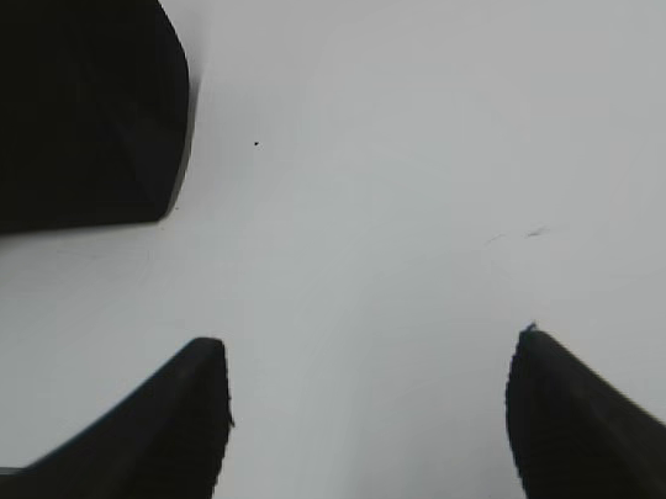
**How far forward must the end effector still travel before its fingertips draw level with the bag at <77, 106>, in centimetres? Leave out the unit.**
24.7

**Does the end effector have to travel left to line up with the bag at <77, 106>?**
yes

